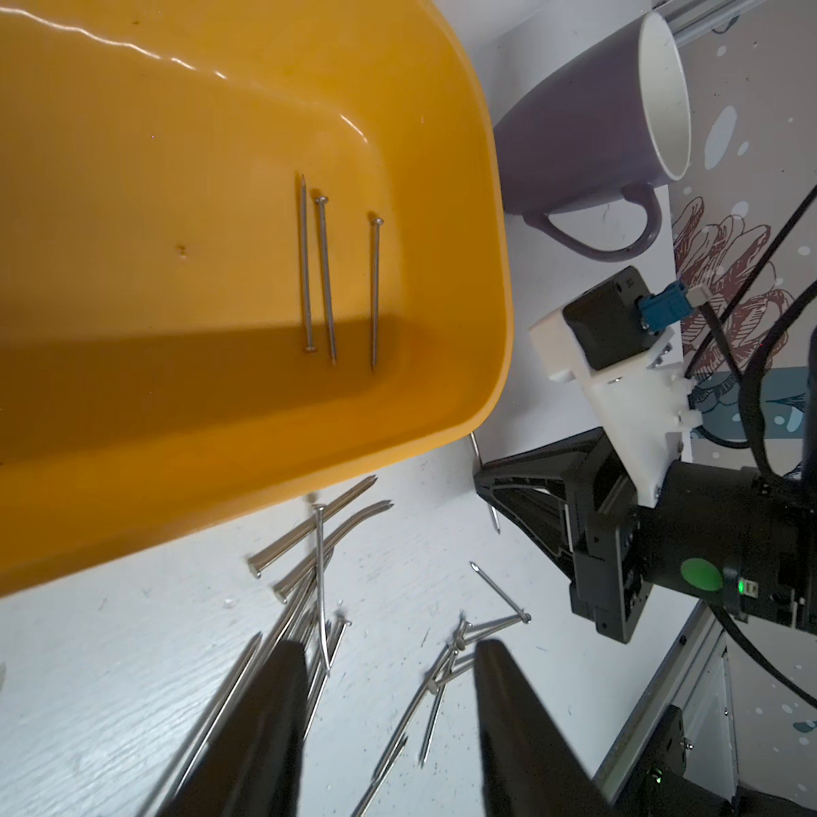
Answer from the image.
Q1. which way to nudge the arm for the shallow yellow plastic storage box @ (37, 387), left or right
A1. Left

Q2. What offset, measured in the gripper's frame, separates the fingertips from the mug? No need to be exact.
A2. Right 4 inches / up 4 inches / forward 9 inches

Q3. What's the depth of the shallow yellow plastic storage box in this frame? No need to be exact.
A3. 6 inches

